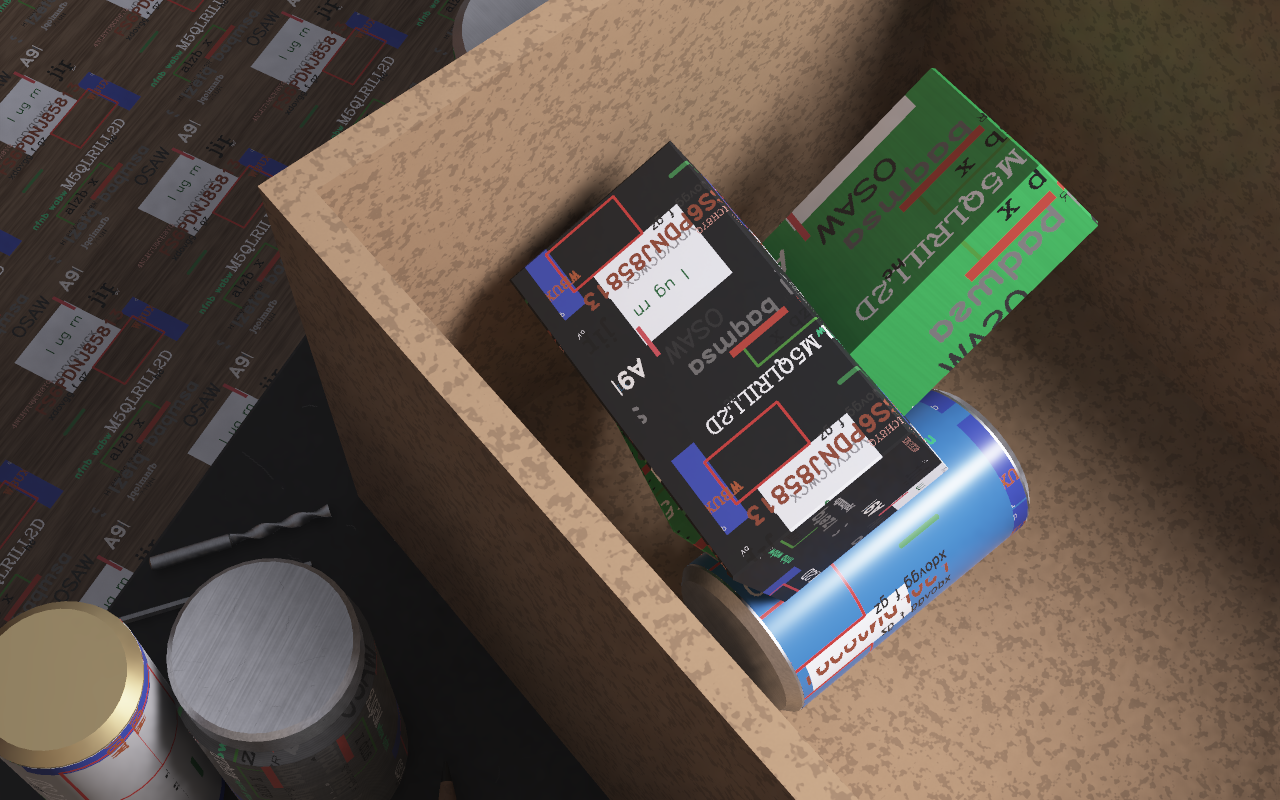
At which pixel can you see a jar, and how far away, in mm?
(286, 686), 564 mm

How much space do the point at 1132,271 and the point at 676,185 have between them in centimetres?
21.7

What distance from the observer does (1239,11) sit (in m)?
0.588

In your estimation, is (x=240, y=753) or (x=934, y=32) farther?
(x=934, y=32)

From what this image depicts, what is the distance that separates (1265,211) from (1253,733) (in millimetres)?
196

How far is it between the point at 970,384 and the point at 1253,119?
175 mm

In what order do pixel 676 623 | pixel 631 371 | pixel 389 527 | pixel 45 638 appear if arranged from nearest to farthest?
pixel 676 623, pixel 45 638, pixel 631 371, pixel 389 527

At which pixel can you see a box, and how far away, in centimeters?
(725,377), 59.1 centimeters

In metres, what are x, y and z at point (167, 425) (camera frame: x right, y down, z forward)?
(-0.436, 0.024, 1.678)

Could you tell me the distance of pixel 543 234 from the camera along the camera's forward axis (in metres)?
0.645

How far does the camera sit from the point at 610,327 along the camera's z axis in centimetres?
60.8

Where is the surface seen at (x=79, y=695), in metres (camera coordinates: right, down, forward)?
(-0.169, 0.089, 0.549)

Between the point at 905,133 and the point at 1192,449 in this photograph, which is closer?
the point at 905,133

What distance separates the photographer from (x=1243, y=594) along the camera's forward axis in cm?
70.5

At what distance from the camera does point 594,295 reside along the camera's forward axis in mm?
613

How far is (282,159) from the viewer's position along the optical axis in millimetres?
1815

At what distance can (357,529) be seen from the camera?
72.0 cm

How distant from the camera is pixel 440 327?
64.3 centimetres

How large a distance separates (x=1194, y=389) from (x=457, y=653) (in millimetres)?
315
